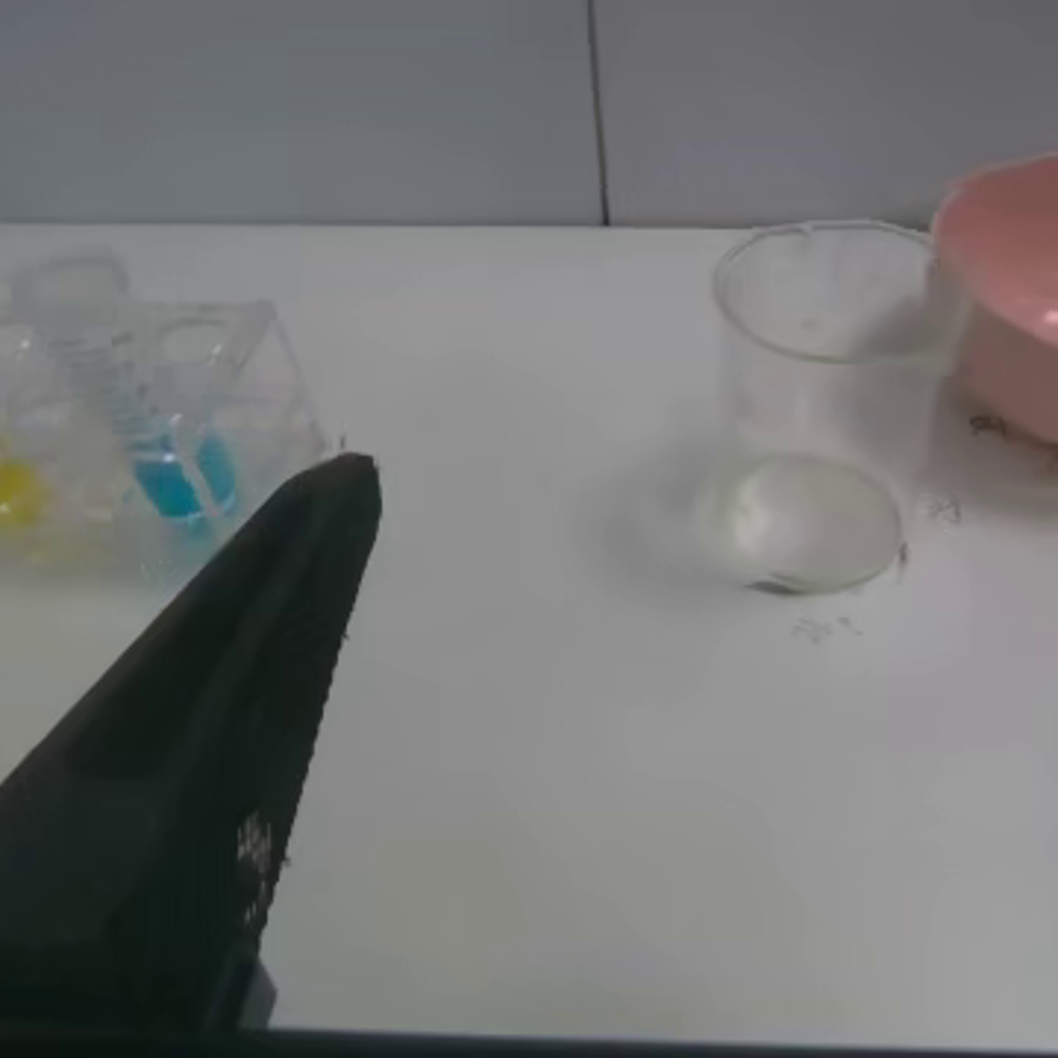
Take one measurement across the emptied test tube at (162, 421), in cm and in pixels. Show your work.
Actual span ≈ 9.4 cm
Edge pixels: (50, 261), (224, 509)
Span in pixels = √((224 − 50)² + (509 − 261)²) = 303 px
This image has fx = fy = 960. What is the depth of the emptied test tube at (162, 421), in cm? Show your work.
Distance from the camera = focal length × actual span / span in pixels = 960 × 9.4 / 303 = 29.8 cm
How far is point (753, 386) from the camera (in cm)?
29.3
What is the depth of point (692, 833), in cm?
28.5
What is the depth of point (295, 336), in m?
0.456
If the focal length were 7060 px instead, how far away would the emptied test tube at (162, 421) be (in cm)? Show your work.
Distance from the camera = focal length × actual span / span in pixels = 7060 × 9.4 / 303 = 219.0 cm
